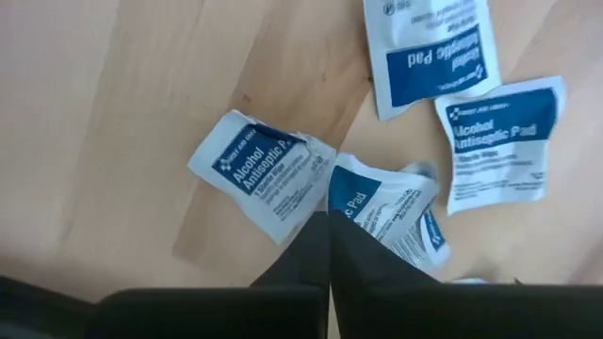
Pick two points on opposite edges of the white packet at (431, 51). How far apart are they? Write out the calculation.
Physical size ~ 4.7 cm
Edges: (371, 60), (495, 43)
Size in pixels = sqrt((495 - 371)**2 + (60 - 43)**2) = 125 px
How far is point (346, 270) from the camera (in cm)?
7.7
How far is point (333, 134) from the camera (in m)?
0.120
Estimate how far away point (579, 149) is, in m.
0.128
